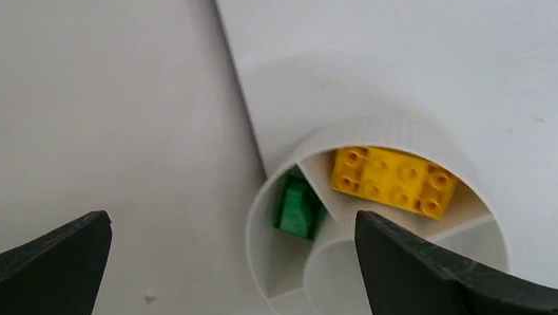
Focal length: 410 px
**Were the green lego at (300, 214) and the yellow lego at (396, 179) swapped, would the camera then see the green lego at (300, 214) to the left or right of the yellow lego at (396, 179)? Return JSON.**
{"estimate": "right"}

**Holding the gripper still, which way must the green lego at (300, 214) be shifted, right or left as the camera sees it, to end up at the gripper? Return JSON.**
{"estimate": "left"}

